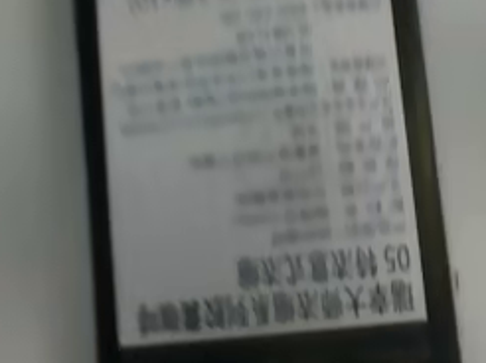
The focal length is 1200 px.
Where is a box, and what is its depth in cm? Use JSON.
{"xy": [257, 182], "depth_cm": 21.7}
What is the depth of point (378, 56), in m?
0.219
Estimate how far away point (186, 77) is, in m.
0.223
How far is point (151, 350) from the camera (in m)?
0.216
